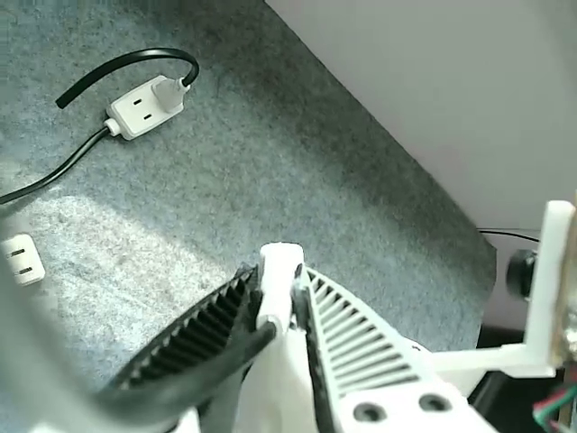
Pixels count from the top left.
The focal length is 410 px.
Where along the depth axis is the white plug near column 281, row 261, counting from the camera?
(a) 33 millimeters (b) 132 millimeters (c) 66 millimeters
(b)
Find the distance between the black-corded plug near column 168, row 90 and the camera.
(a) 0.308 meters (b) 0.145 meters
(a)
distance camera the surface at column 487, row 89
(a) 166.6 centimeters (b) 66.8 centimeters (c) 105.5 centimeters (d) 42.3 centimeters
(d)
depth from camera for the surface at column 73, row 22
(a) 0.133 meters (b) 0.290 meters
(b)
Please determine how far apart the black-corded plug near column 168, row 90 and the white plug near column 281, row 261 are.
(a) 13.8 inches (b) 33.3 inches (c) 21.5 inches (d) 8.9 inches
(d)
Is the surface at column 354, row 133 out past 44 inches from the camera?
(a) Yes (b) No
(b)
